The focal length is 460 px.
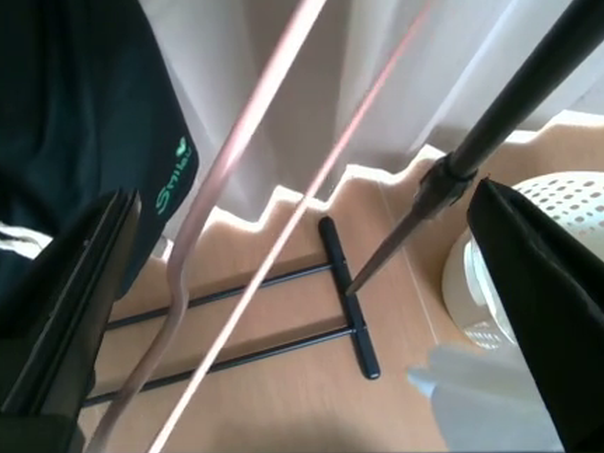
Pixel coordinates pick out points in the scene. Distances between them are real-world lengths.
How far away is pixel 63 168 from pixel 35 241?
2.25 inches

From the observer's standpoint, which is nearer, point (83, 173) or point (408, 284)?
point (83, 173)

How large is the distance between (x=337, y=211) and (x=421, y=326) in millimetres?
355

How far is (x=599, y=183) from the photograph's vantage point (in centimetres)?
94.3

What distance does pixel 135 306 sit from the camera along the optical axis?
113.6 cm

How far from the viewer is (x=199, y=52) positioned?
0.524m

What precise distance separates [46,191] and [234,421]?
913 millimetres

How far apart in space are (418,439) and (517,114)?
98.3 cm

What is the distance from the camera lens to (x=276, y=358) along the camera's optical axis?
3.650 ft

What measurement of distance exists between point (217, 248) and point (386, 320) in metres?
0.461

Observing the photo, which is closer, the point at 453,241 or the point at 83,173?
the point at 83,173

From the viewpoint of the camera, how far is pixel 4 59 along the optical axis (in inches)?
9.23

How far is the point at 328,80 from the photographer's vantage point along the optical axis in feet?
2.290

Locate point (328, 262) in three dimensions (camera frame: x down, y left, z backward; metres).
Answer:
(0.091, -0.066, -1.168)

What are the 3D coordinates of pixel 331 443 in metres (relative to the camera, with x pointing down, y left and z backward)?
(0.495, -0.066, -1.053)

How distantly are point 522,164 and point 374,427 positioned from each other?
78.2cm

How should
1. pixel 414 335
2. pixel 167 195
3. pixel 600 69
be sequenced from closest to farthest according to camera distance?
pixel 167 195, pixel 600 69, pixel 414 335

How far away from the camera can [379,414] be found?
1074mm

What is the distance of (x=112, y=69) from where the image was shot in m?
0.319

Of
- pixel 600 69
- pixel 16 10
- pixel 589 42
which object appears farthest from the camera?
pixel 600 69

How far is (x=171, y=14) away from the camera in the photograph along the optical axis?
1.470ft

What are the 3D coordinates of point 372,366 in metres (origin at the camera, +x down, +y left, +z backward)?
(0.327, -0.162, -1.085)

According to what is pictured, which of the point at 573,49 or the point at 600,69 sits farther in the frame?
the point at 600,69
